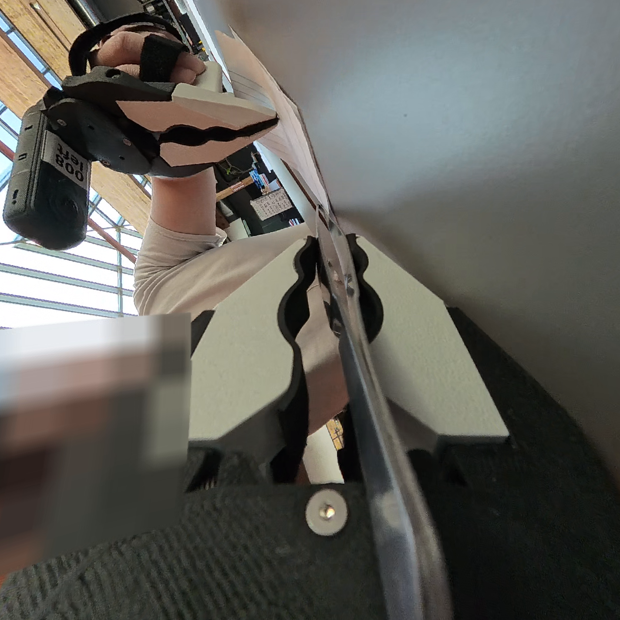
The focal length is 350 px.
1. Would you say the surface at (593,112) lies more than 6 cm from where the camera is?
[A] Yes
[B] No
B
2. how far is the surface at (288,330) from the surface at (296,256) in real life
A rough figure will do.
3 cm
3. For this image, determine the depth of the surface at (351,78).
[A] 1 cm
[B] 4 cm
[C] 8 cm
[D] 2 cm
C
4. Tell me how far into the scene the surface at (38,223) sits, measured from the camera.
[A] 16 cm
[B] 23 cm
[C] 11 cm
B
5. How far is the surface at (401,202) from me, looking through this camera?
[A] 15 cm
[B] 9 cm
B
6. So how far away from us is the surface at (530,297) in this picture?
[A] 9 cm
[B] 4 cm
[C] 6 cm
[D] 2 cm
C
